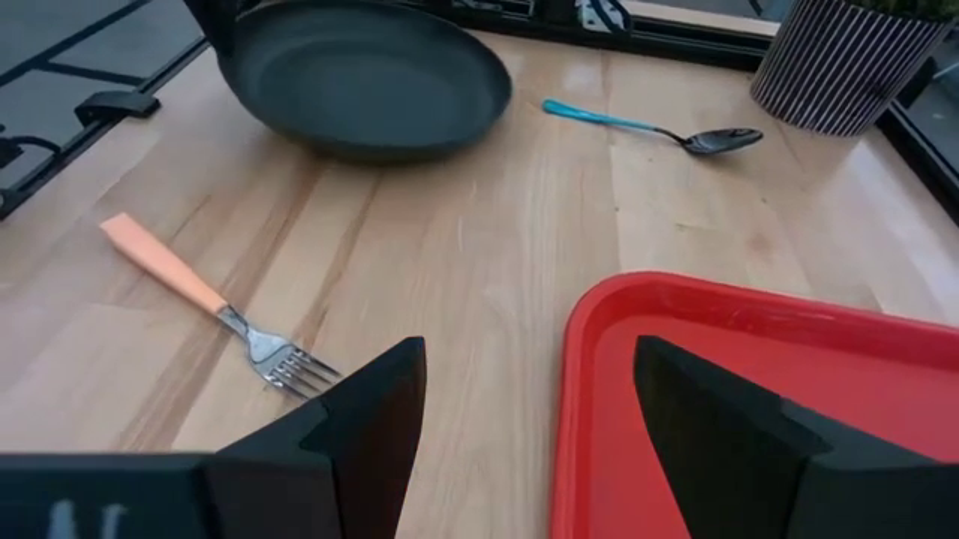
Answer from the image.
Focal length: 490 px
> After mirroring the image top-to-bottom, is the tray at (860, 364) on the left or right side?
right
> If a push sent the spoon at (708, 142) sliding away from the fork at (288, 367), which direction would it head from the camera's viewpoint, left or right?
right
> To crop the spoon at (708, 142) out of this picture while leaving the fork at (288, 367) in, which edge, left or right, should the crop come from?
right
